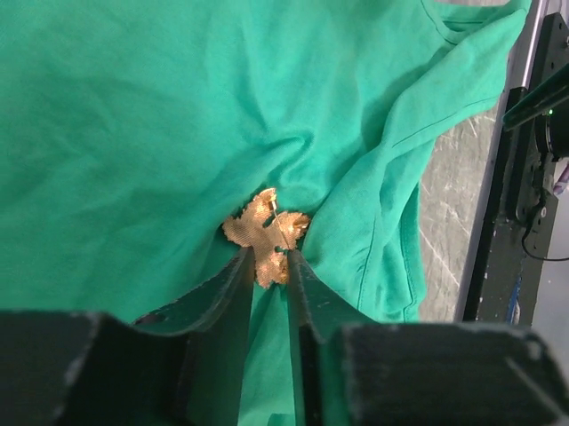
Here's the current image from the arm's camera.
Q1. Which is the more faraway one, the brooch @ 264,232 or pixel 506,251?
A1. Of the brooch @ 264,232 and pixel 506,251, the more distant from the viewpoint is pixel 506,251.

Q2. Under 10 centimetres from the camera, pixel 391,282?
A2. Nope.

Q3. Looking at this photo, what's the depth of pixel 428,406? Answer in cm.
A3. The z-distance from the camera to pixel 428,406 is 2.9 centimetres.

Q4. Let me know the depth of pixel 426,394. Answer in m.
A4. Along the camera's viewing axis, pixel 426,394 is 0.030 metres out.

